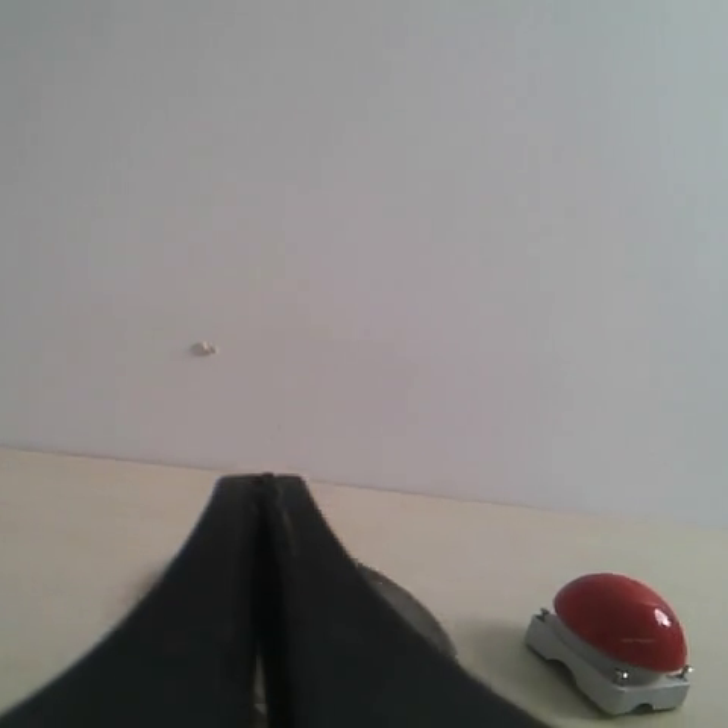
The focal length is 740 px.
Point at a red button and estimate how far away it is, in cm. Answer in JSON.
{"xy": [610, 610], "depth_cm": 50.3}
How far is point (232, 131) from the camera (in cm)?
66.1
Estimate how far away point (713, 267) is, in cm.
78.6
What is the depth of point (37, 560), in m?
0.545
